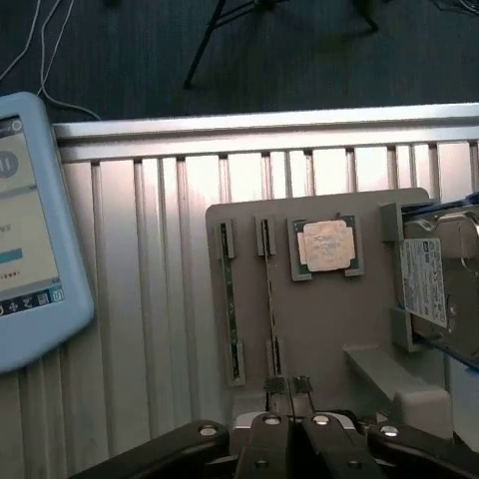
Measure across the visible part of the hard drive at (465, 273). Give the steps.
Physical span ~ 10.2 cm
Endpoints: (464, 202), (468, 364)
Span in the image = sqrt((468 - 464)**2 + (364 - 202)**2) = 162 px
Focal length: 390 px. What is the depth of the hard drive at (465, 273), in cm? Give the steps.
Depth = focal length * physical span / span in the image = 390 * 10.2 / 162 = 24.6 cm
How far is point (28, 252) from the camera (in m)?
0.33
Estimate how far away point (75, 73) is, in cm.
119.2
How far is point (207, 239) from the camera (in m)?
0.36
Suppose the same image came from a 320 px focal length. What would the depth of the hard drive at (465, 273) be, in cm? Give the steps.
Depth = focal length * physical span / span in the image = 320 * 10.2 / 162 = 20.1 cm
